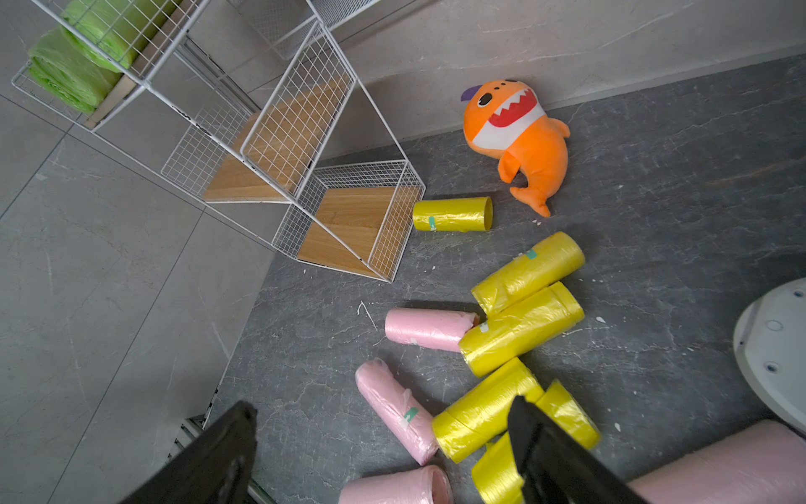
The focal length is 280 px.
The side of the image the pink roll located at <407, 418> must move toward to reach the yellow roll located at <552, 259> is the right.
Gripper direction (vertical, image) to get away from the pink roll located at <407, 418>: up.
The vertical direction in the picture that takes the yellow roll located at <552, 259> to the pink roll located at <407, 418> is down.
